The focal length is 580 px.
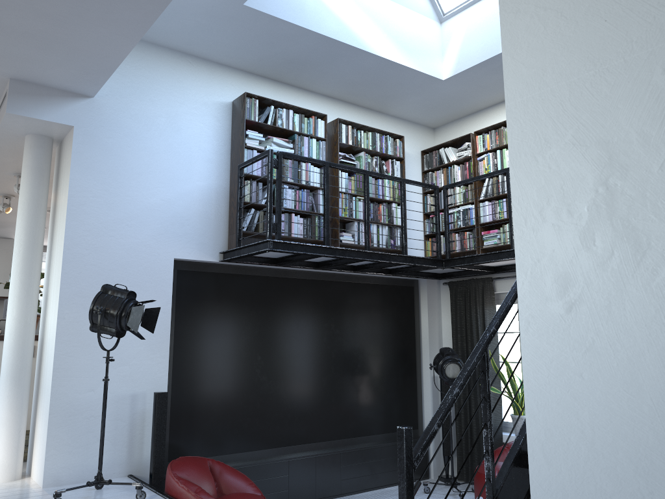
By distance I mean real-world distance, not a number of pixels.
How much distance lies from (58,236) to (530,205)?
15.8ft

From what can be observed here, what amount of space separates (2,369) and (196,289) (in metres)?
1.76

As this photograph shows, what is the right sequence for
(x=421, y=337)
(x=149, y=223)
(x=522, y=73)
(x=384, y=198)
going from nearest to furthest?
(x=522, y=73), (x=149, y=223), (x=384, y=198), (x=421, y=337)

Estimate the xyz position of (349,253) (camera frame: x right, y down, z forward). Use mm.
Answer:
(160, 257, 5554)

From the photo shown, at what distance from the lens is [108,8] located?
383 centimetres

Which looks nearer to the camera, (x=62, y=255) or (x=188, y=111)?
(x=62, y=255)

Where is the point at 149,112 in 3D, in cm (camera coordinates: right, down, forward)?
(-176, -110, 553)

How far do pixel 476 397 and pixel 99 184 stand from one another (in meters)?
4.77

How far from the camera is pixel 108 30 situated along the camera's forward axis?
13.5ft

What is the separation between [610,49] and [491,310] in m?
5.95

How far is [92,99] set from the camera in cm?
523

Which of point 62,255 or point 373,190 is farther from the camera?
point 373,190

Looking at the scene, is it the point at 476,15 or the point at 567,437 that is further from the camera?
the point at 476,15

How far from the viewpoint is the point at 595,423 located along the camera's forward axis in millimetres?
1056

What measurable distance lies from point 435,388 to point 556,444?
6379 millimetres

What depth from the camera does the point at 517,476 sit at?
2.40 metres

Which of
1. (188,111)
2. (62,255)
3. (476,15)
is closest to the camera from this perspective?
(62,255)

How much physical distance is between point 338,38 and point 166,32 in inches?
64.4

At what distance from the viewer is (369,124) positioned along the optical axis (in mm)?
7263

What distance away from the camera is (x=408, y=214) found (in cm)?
742

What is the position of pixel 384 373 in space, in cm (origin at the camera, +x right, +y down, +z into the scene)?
(63, 177, 693)

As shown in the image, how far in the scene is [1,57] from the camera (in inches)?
177

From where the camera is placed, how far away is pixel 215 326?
5.72 m
